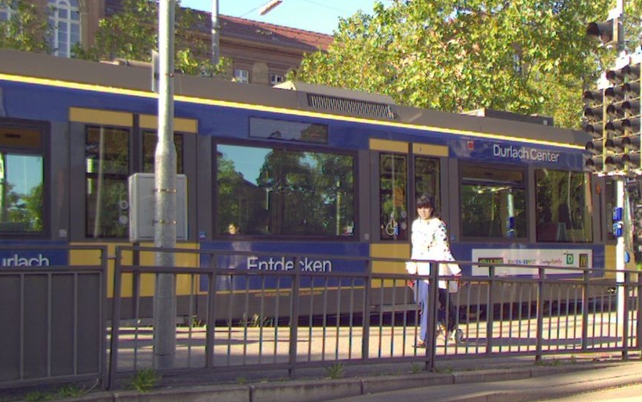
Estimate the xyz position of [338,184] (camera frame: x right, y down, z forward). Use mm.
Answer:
(265, -222, 10446)

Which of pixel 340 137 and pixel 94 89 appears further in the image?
pixel 340 137

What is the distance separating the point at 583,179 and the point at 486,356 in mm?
7449

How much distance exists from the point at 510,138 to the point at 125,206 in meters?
8.33

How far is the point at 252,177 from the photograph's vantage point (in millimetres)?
12531

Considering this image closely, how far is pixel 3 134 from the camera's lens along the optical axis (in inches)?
320

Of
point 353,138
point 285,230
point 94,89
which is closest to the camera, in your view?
point 94,89

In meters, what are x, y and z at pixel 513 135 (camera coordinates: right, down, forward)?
(3.30, -1.06, 12.48)

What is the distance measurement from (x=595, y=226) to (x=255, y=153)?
6.65m

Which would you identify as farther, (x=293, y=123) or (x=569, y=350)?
(x=293, y=123)

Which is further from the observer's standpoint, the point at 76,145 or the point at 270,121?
the point at 76,145

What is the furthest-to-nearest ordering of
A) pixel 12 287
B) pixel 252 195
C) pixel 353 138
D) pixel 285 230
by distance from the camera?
pixel 252 195 → pixel 353 138 → pixel 285 230 → pixel 12 287

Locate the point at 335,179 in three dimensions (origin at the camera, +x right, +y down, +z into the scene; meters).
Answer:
(0.21, -0.29, 10.41)

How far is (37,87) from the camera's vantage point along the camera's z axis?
27.3ft

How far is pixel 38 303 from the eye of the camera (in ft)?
15.5

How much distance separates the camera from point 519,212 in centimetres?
1457

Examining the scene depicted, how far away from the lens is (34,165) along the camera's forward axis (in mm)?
8256

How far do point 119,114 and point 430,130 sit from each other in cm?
484

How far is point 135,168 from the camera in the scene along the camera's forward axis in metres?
5.58

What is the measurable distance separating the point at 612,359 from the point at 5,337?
5.91m

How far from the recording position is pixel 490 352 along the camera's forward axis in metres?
7.20

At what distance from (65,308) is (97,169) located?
3964mm

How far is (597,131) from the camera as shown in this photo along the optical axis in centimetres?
1188
